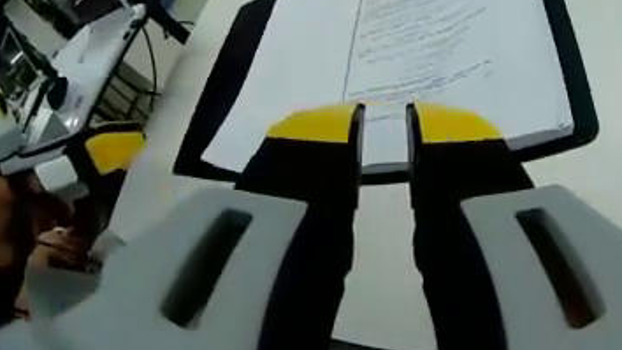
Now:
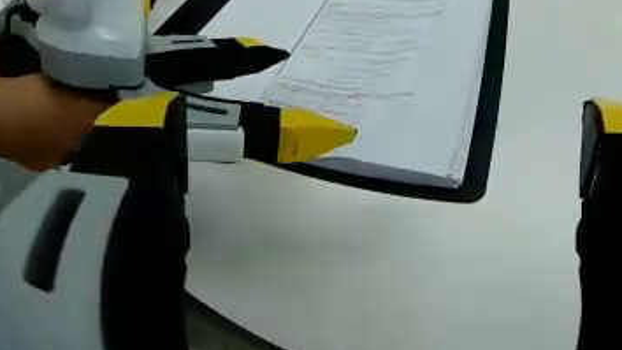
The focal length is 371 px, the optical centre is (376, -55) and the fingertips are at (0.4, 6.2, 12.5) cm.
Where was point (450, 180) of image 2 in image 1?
[563, 128]
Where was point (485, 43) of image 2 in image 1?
out of view
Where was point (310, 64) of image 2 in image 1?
[373, 69]
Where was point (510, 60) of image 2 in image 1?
out of view
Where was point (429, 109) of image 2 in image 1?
[512, 69]
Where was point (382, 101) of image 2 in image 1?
[462, 79]
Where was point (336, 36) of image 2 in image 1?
[386, 32]
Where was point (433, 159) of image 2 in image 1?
[540, 114]
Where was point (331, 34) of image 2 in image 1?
[380, 32]
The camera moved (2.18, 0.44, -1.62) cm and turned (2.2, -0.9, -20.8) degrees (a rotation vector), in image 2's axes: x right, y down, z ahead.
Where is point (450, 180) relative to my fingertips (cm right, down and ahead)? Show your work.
Same point in image 1: (563, 128)
Lens distortion: too large to triangulate
Depth ~ 19.3 cm
Right of the camera ~ 4.6 cm
Down from the camera ~ 14.5 cm
Offset = (right, down, depth) - fingertips = (4.6, 14.5, 19.3) - (0.4, 6.2, 12.5) = (4.2, 8.3, 6.8) cm
Would the fingertips close on that exact spot? no
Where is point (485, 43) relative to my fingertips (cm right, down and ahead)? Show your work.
Same point in image 1: out of view, so can't triangulate
Depth ~ 29.4 cm
Right of the camera ~ 9.1 cm
Down from the camera ~ 8.2 cm
Offset = (right, down, depth) - fingertips = (9.1, 8.2, 29.4) - (0.4, 6.2, 12.5) = (8.7, 2.0, 16.9) cm
Would the fingertips close on that exact spot? no
